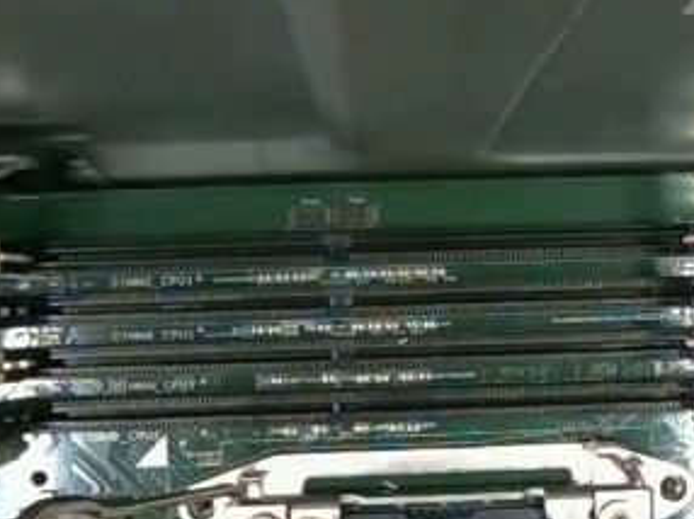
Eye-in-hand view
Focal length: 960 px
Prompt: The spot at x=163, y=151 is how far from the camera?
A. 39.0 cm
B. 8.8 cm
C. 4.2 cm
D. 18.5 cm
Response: D

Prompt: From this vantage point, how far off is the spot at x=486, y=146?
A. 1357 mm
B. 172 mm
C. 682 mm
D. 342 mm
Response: B

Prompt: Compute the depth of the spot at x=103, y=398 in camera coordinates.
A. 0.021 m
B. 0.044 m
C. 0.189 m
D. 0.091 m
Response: C

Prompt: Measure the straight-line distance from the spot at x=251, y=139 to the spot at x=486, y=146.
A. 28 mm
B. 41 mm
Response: B

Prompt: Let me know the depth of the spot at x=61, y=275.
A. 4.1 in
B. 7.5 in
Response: B

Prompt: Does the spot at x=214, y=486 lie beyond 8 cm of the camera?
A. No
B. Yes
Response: B

